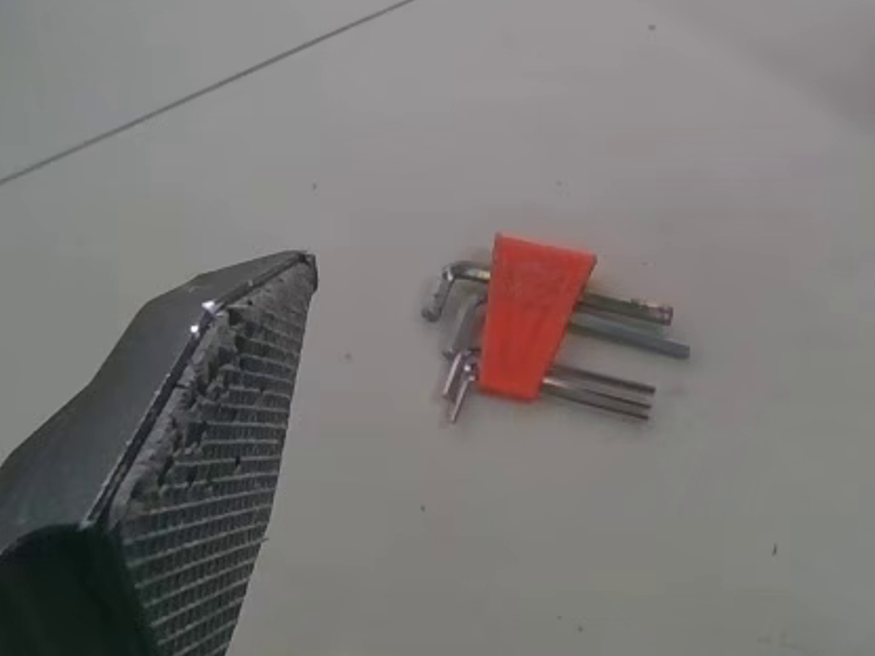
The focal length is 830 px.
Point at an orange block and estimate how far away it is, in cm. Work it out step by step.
Position in the image: (537, 280)
Endpoints: (514, 399), (546, 246)
Size in the image = √((546 − 514)² + (399 − 246)²) = 156 px
Physical size ≈ 4.1 cm
Distance = focal length × physical size / size in the image = 830 × 4.1 / 156 = 21.8 cm
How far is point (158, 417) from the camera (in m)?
0.063
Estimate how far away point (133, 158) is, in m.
0.252
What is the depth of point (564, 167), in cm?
26.5
